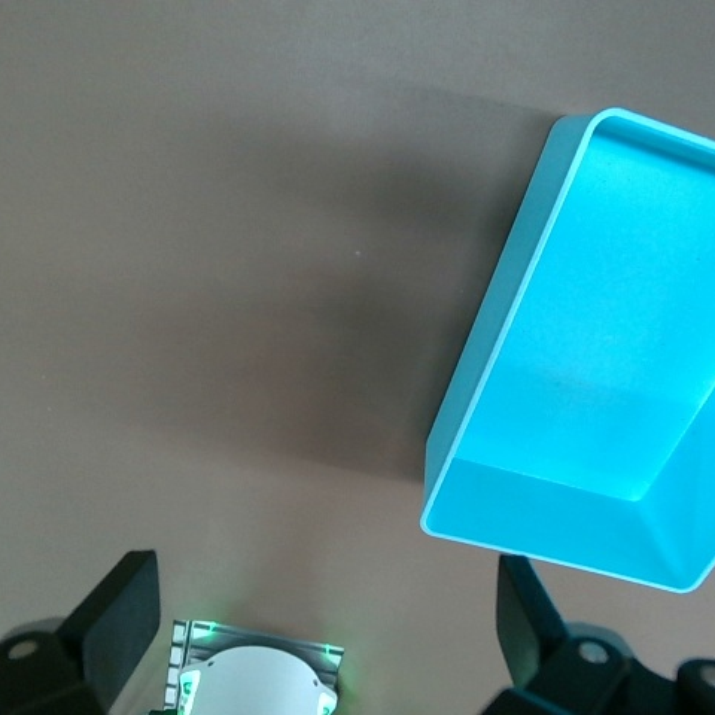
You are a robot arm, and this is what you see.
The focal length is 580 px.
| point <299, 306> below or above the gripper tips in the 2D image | above |
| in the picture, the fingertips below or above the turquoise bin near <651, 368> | below |
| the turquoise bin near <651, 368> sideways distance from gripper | 25.3 centimetres right |
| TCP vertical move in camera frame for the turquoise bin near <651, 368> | up |
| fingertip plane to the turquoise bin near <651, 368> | 32.7 centimetres |
